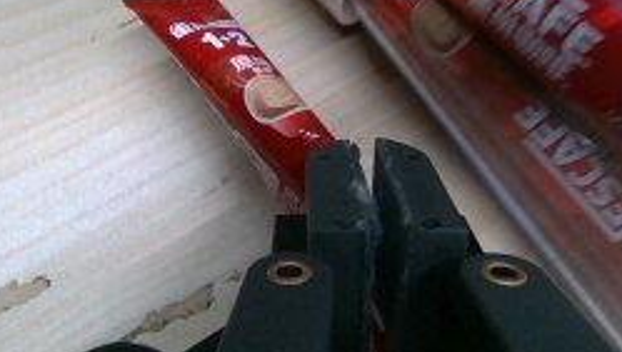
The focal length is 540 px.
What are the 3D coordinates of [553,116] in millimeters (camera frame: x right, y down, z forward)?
(46, -11, 102)

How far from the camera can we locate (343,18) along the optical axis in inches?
5.52

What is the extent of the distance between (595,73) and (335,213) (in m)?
0.050

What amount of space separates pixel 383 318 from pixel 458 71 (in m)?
0.058

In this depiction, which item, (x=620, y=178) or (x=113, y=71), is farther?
(x=113, y=71)

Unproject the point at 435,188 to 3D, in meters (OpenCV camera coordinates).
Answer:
(0.020, 0.002, 0.087)

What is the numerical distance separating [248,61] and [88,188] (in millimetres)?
53

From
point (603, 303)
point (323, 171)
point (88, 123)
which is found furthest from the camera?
point (88, 123)

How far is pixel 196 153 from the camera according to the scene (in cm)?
14.2

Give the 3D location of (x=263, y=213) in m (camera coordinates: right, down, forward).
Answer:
(-0.012, 0.009, 0.137)

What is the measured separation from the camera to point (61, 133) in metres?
0.140

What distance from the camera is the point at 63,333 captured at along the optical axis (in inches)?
4.76

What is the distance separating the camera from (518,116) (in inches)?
4.30

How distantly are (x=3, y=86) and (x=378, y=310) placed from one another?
0.117 metres

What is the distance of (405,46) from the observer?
0.419ft

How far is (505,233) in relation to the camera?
142mm

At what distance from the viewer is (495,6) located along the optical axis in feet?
0.322

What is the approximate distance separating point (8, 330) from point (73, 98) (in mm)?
60

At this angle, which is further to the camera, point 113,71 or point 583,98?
point 113,71

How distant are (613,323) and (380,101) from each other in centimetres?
7.9

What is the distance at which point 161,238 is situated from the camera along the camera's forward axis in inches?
5.18

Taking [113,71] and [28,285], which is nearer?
[28,285]

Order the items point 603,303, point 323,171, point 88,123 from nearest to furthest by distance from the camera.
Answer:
point 323,171 < point 603,303 < point 88,123
